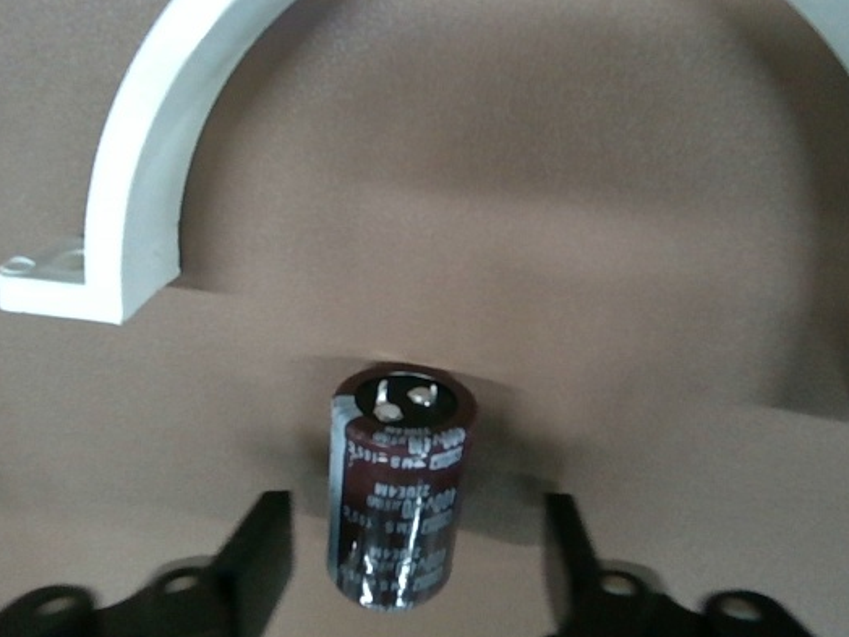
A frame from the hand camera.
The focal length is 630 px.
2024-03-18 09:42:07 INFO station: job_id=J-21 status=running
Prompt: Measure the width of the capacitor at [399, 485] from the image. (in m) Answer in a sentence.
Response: The real width of the capacitor at [399, 485] is roughly 0.027 m.

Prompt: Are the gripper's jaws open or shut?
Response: The gripper's jaws are open.

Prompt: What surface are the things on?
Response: A plain tan-brown surface

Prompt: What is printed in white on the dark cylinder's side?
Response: Text

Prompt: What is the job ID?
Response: The job ID is J-21.

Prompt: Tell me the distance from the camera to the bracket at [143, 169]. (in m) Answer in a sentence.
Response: From the viewpoint of this photo, the bracket at [143, 169] is 0.110 m away.

